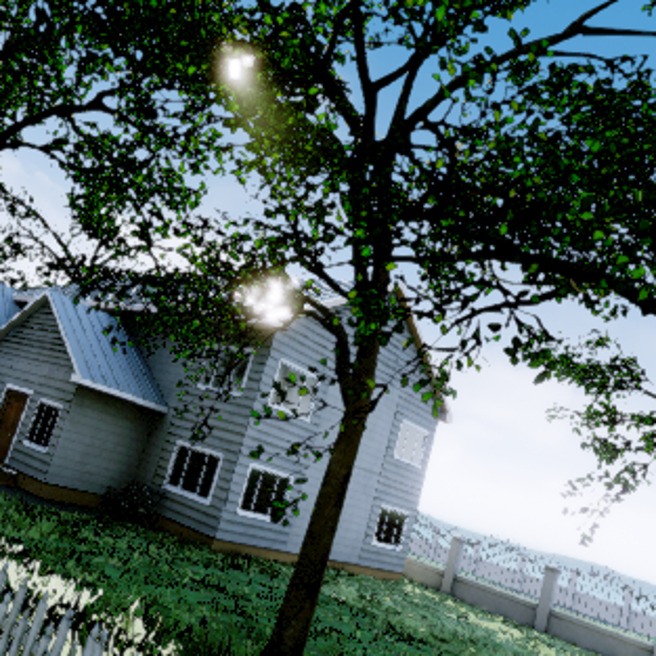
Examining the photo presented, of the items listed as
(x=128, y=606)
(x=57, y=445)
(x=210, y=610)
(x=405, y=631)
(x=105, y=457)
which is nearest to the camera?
(x=128, y=606)

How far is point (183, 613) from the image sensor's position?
998 cm

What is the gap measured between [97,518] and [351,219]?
13.5 m

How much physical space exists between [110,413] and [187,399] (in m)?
2.29

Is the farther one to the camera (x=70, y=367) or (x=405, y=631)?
(x=70, y=367)

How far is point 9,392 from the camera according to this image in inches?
782

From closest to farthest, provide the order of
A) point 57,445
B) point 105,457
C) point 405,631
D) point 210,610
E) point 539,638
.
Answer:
point 210,610 → point 405,631 → point 57,445 → point 105,457 → point 539,638

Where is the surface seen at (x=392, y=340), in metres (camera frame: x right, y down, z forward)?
(2.02, 0.43, 23.29)

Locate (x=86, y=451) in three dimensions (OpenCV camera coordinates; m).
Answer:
(-6.89, 3.52, 18.25)

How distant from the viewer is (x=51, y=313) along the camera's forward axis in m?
20.0

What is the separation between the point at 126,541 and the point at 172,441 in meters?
4.56

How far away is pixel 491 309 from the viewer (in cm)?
624

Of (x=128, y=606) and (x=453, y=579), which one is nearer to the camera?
(x=128, y=606)

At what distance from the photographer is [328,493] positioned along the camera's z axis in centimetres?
920

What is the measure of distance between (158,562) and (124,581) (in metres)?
2.19

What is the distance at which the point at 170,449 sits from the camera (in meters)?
19.2

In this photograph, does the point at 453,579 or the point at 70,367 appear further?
the point at 453,579

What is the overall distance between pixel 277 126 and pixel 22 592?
16.2 ft

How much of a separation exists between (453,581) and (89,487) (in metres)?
14.0

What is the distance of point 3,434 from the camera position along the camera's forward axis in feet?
63.3

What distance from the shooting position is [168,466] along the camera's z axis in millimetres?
19053

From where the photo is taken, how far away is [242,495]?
17.9m

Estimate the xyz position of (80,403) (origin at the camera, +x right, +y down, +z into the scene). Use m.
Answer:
(-6.97, 2.13, 17.97)
